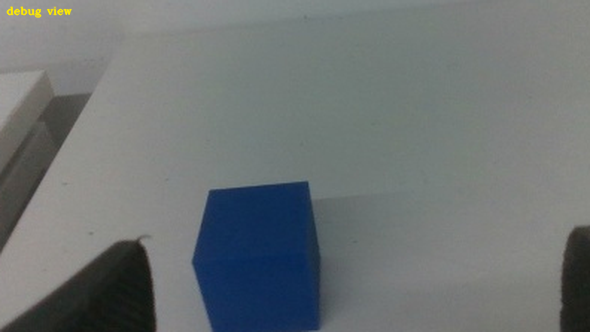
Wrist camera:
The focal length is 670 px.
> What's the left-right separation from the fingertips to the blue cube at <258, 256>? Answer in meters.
Left by 0.036 m.
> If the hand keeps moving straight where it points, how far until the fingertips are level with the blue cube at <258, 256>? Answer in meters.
0.146 m.
